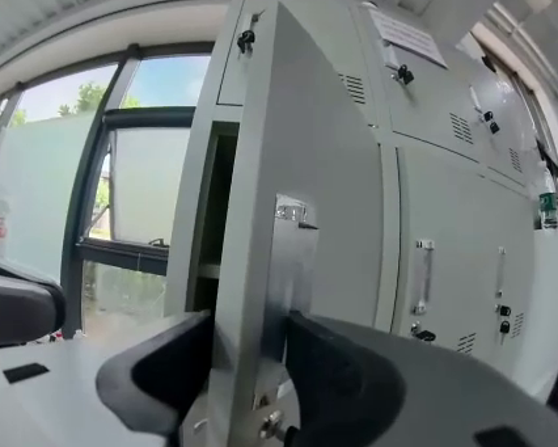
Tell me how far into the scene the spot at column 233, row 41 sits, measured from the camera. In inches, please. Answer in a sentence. The spot at column 233, row 41 sits about 10.9 inches away.
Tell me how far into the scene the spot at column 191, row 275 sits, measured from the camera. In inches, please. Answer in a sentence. The spot at column 191, row 275 sits about 9.3 inches away.
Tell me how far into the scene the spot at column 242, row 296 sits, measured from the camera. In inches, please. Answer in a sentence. The spot at column 242, row 296 sits about 3.1 inches away.
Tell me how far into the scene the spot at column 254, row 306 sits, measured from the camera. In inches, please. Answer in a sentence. The spot at column 254, row 306 sits about 3.3 inches away.
